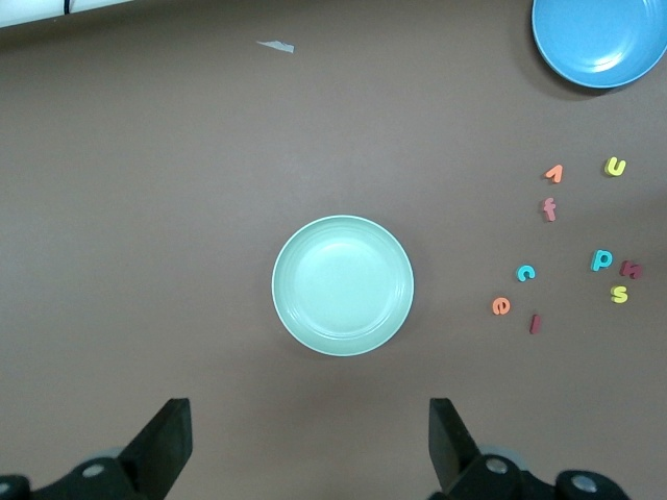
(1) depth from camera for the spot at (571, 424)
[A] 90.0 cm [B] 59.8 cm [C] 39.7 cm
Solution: B
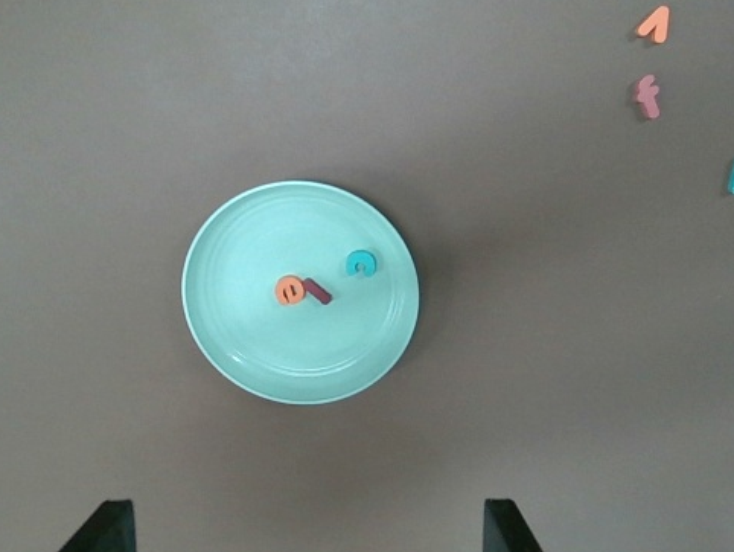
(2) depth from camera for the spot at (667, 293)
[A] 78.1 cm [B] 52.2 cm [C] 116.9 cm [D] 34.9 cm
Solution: B
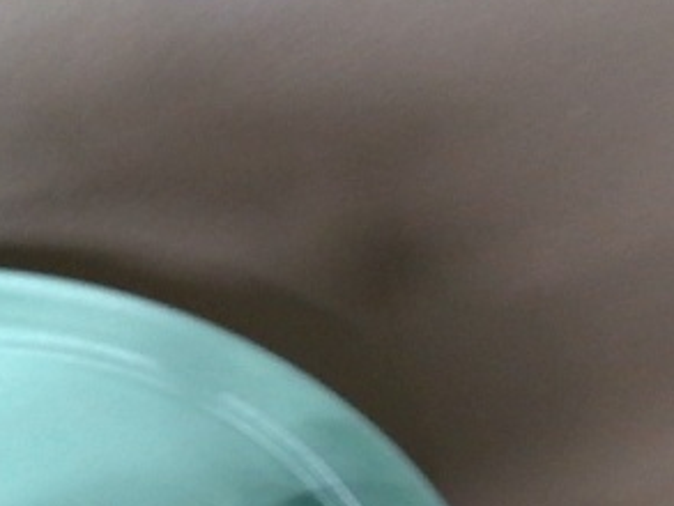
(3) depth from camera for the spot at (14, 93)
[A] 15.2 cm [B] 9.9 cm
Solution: A
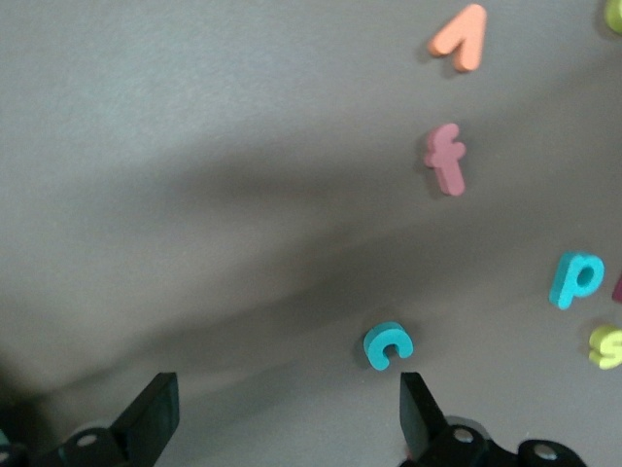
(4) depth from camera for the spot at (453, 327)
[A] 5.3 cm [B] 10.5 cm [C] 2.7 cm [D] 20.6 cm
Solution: D
